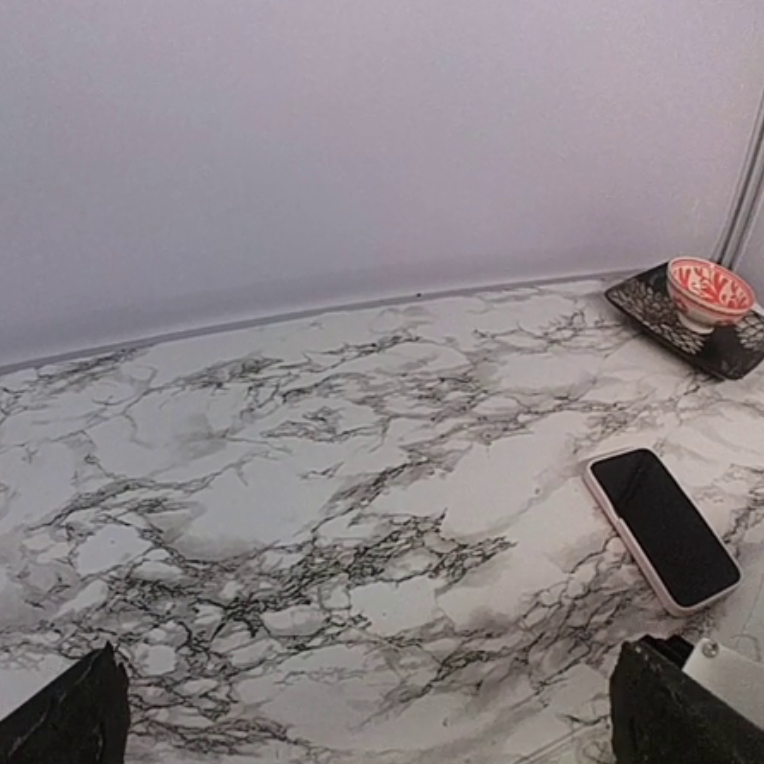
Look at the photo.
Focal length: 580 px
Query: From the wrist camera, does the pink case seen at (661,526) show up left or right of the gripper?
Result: right
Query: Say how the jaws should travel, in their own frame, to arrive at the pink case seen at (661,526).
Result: right 226 mm, down 173 mm, forward 251 mm
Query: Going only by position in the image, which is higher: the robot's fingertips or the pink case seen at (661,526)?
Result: the pink case seen at (661,526)
